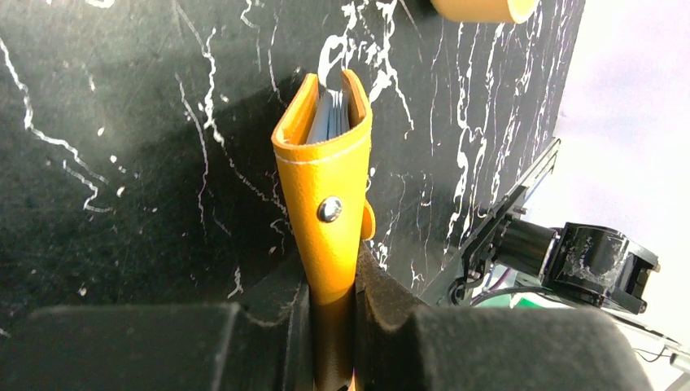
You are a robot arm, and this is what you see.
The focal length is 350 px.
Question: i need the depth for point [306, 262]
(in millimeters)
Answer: 89

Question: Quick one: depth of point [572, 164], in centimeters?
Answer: 62.1

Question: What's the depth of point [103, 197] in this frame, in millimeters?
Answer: 93

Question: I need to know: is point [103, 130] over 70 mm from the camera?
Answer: Yes.

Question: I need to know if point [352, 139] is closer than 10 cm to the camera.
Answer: Yes.

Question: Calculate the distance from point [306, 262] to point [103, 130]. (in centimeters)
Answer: 6.2

